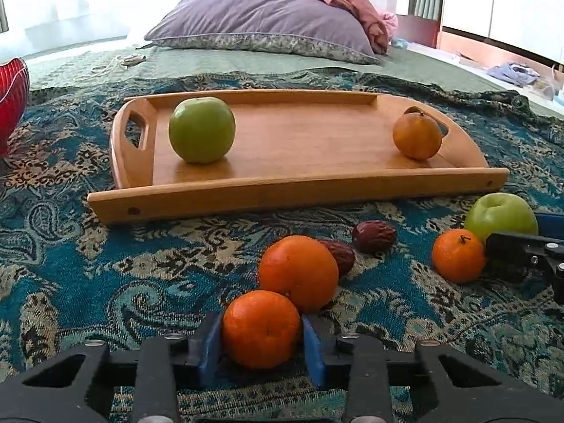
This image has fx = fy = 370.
Q1. To end up at the large green apple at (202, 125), does the purple pillow at (229, 13) have to move farther from the camera or closer to it?
a: farther
b: closer
A1. b

Q2. Which horizontal direction in the frame leads the large green apple to the wooden tray at (305, 147)?
a: left
b: right
A2. b

Q3. Is the large green apple less wide than 30mm?
a: No
b: Yes
A3. a

Q4. Given the location of the wooden tray at (305, 147), what camera-frame translation (left/right, up/down, forward/back) would bring the purple pillow at (229, 13) to it?
a: left 135mm, down 537mm, back 554mm
b: right 135mm, up 537mm, back 554mm
c: left 135mm, up 537mm, back 554mm
d: right 135mm, down 537mm, back 554mm
A4. d

Q5. On screen, must the large green apple move down or up to reach the purple pillow at (229, 13)?
a: down
b: up
A5. b

